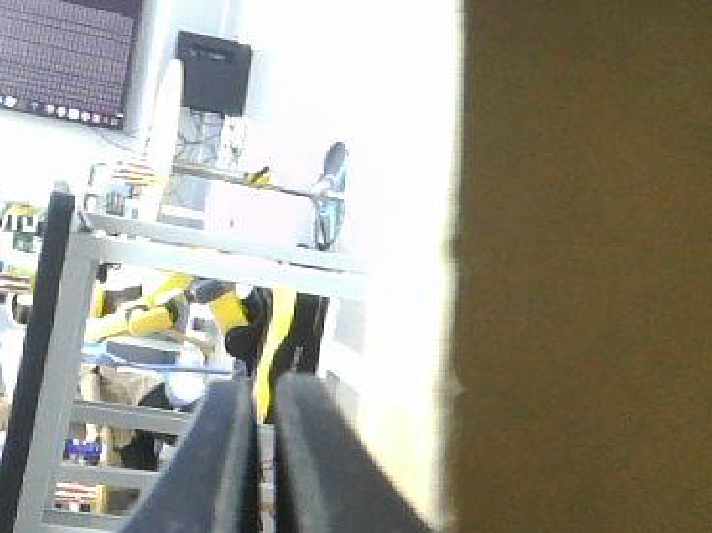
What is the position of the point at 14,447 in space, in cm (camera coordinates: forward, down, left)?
(212.5, 41.2, 77.3)

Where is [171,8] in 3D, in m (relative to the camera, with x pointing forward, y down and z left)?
(6.048, -1.696, 1.202)

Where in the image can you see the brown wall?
(664, 265)

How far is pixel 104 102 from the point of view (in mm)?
6019

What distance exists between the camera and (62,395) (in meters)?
2.164

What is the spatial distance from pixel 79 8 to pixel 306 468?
6314 mm

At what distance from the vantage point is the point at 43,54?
19.363 feet

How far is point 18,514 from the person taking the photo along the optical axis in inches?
84.74

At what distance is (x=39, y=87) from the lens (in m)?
5.920

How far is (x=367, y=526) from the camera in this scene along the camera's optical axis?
84 mm

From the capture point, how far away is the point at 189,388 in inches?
227.02

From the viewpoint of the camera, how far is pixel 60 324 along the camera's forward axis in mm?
2146

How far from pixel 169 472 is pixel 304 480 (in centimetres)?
1.3
